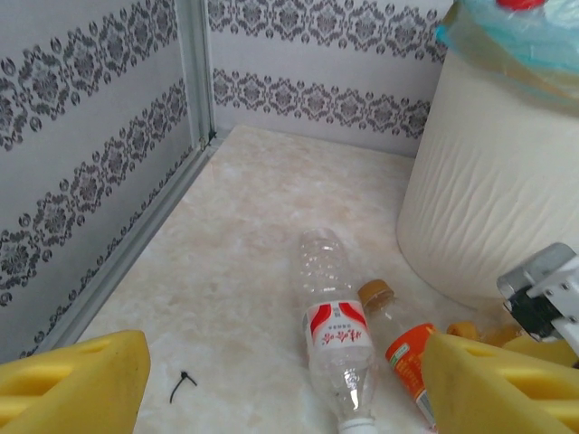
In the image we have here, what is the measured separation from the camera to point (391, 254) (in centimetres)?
48.2

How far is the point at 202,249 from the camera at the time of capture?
0.471 meters

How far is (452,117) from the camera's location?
1.099ft

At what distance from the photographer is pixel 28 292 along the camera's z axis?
38.2 centimetres

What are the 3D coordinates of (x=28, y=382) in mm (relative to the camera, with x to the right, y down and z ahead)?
(-51, 33, 71)

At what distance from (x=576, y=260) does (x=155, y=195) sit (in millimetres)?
569

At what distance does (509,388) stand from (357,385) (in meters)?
0.269

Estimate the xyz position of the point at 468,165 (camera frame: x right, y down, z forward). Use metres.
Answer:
(0.173, -0.051, 0.332)

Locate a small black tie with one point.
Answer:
[185, 375]

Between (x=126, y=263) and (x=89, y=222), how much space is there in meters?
0.070

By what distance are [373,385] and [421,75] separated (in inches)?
18.65

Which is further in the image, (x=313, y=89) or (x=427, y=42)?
(x=313, y=89)

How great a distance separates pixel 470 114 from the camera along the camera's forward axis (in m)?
0.311

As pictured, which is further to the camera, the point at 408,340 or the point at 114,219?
the point at 114,219

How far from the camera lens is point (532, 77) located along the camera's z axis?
251 millimetres

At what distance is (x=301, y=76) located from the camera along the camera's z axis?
0.609 meters

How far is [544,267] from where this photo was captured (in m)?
0.183

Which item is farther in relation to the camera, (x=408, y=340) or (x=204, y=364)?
(x=204, y=364)
